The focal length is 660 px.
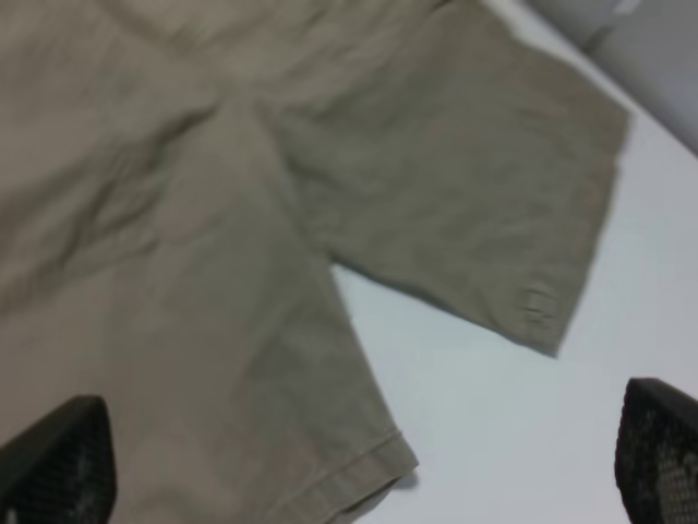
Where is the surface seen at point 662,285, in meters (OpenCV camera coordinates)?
(0.223, 0.016, 0.480)

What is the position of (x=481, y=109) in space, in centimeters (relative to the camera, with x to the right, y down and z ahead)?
(9.4, -11.0, 48.0)

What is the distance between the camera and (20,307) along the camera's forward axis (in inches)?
13.65

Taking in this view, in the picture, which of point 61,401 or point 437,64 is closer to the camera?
point 61,401

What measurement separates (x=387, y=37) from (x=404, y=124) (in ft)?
0.22

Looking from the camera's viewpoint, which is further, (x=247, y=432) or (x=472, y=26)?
(x=472, y=26)

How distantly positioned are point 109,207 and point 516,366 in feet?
0.86

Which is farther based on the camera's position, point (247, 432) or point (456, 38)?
point (456, 38)

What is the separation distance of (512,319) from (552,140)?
14.7cm

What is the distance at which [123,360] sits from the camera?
0.35 metres

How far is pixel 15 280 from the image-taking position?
0.35 metres

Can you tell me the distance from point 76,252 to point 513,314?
265mm

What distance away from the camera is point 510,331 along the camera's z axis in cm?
42.7

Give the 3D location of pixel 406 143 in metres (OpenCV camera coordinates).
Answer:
(0.037, -0.081, 0.451)

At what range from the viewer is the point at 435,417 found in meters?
0.40

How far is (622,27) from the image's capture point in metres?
0.51

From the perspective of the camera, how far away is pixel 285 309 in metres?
0.38

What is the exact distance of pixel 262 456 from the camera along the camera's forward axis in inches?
13.94

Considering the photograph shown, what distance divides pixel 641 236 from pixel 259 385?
304 mm

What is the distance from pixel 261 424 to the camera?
0.36 metres

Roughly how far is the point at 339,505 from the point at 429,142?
0.24 m
